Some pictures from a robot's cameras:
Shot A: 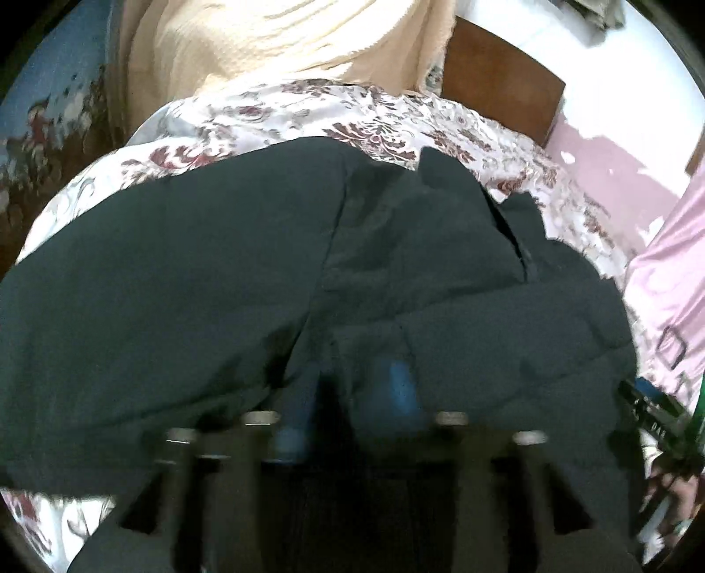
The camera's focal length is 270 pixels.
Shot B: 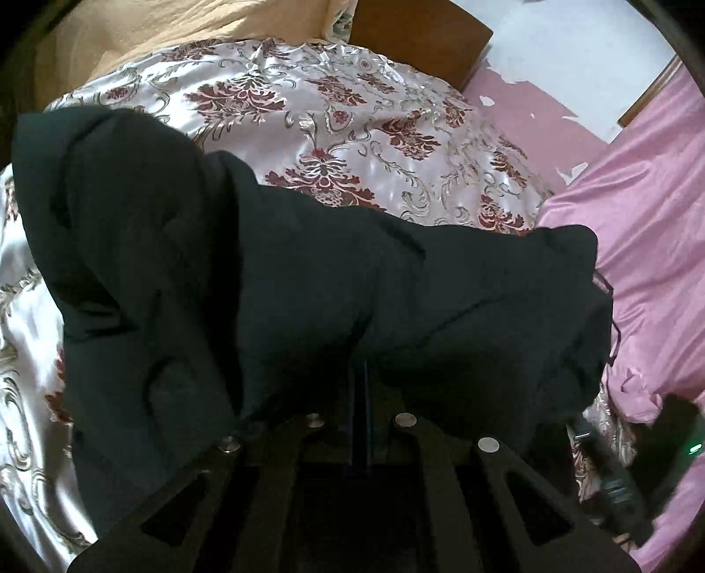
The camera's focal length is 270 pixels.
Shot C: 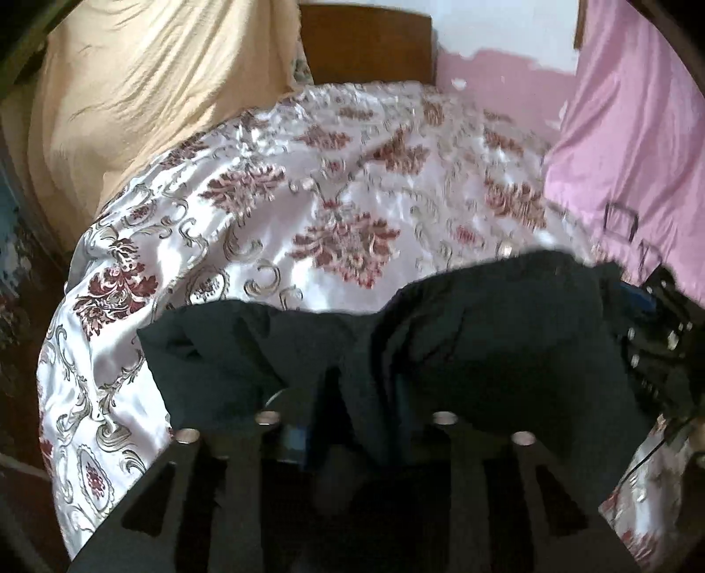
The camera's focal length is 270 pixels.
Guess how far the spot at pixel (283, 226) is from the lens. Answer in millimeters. approx. 382 millimetres
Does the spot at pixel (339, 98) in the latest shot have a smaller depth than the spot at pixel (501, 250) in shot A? no
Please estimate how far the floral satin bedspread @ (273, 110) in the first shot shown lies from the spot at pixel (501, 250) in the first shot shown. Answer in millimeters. approx. 368 millimetres
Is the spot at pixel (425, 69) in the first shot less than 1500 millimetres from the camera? yes
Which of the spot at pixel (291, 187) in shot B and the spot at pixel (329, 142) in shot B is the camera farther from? the spot at pixel (329, 142) in shot B
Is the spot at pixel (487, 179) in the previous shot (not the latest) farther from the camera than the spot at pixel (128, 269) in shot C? yes
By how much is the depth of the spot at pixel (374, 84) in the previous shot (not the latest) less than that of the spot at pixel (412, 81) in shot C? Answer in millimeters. 425 millimetres
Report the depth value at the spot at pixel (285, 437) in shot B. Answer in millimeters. approx. 67 millimetres
